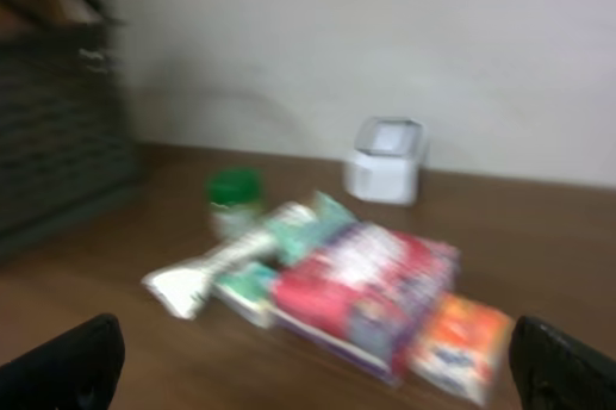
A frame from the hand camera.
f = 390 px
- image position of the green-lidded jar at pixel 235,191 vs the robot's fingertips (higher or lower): higher
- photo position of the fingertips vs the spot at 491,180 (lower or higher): lower
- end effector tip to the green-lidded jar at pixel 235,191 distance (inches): 14.8
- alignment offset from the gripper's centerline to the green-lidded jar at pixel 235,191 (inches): left by 3.7, down by 4.6
